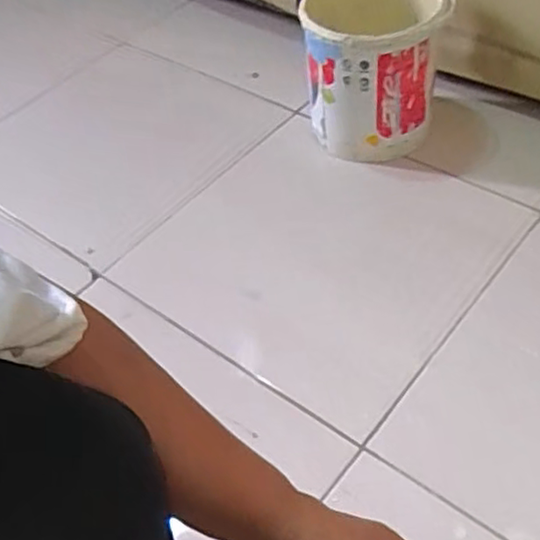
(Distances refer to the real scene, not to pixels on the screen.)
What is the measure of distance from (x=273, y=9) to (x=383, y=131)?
49.8 centimetres

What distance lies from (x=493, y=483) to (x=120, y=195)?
0.89 m

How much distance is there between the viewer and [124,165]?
1.29m

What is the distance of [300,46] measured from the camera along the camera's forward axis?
1.19m

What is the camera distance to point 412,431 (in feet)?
2.09

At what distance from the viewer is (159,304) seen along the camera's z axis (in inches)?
32.29

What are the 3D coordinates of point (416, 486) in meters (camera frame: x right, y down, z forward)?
(0.142, 0.209, 0.599)

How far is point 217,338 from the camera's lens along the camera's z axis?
0.79 m

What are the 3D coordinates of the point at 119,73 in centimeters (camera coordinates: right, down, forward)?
(-31.2, -40.8, 137.8)

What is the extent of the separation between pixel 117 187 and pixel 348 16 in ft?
1.75

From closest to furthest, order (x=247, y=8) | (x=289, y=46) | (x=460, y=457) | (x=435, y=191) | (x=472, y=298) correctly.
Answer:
(x=460, y=457), (x=472, y=298), (x=435, y=191), (x=289, y=46), (x=247, y=8)

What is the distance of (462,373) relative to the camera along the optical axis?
679 mm

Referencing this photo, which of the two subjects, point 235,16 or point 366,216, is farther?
point 235,16

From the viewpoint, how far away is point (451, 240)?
2.635 ft

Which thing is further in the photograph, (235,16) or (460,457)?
(235,16)

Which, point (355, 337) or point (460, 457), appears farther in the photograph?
point (355, 337)

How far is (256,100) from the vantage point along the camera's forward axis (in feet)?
3.74

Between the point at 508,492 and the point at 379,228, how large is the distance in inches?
15.17

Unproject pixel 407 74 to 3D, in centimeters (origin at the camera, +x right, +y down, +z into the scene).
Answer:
(17.8, -25.2, 83.9)

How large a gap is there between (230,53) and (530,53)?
52.2 cm

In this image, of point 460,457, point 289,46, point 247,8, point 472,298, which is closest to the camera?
point 460,457

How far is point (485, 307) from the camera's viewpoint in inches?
28.99

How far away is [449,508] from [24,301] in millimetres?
447
